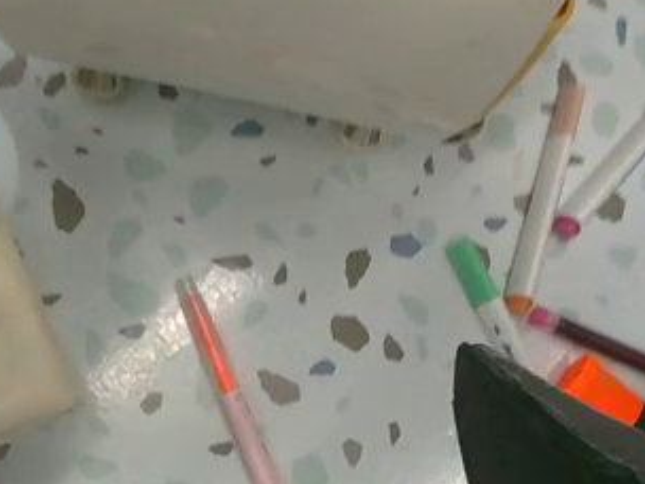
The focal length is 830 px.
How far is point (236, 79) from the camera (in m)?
0.287
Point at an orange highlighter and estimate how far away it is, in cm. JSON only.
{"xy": [202, 325], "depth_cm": 36.4}
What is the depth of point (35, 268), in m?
0.363
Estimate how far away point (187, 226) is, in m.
0.377
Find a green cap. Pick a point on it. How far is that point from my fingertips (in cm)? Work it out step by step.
Where the fingertips would meet: pixel (209, 358), depth ≈ 14.8 cm
Green cap: pixel (461, 251), depth ≈ 38.5 cm
Forward = object depth − fingertip depth = 38.5 − 14.8 = 23.7 cm
Right of the fingertips ≈ 10.4 cm
Down from the fingertips ≈ -1.0 cm
Straight-line distance = √(forward² + right² + down²) = √(23.7² + 10.4² + (-1.0)²) = 25.9 cm
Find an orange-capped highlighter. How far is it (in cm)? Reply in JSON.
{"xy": [588, 368], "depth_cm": 36.8}
